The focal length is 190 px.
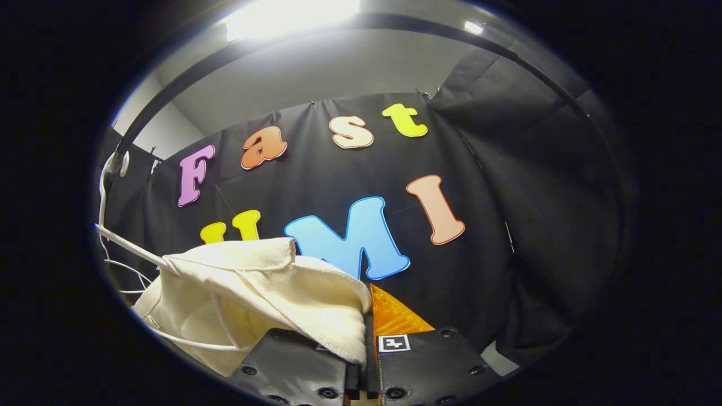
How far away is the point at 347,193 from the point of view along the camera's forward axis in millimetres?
600

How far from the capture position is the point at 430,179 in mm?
662

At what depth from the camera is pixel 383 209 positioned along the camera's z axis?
0.59 metres

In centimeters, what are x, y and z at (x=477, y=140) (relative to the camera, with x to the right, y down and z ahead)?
(56.2, -36.8, 68.5)

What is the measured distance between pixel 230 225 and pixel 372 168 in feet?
1.88

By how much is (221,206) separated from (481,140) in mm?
1165

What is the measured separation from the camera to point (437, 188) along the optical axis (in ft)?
2.14

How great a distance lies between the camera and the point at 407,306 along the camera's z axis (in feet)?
1.62

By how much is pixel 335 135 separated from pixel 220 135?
0.63 meters

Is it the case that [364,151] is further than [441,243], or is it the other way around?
[364,151]

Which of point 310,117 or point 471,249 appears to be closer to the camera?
point 471,249

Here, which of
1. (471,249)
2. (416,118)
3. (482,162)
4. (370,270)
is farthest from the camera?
(416,118)

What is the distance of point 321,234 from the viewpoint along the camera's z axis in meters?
0.54

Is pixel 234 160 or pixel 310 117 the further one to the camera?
pixel 310 117

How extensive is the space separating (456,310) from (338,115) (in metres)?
1.07

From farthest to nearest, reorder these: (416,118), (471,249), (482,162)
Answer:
(416,118)
(482,162)
(471,249)

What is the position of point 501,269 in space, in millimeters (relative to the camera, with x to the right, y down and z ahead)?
(629, 320, 582)

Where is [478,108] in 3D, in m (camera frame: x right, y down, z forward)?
(0.529, -0.508, 0.565)

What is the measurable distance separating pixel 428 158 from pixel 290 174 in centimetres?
56.0

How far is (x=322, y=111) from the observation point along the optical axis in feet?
2.42

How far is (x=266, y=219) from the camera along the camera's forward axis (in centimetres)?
53.7

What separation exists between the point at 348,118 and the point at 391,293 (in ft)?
2.70

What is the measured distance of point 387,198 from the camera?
24.02 inches
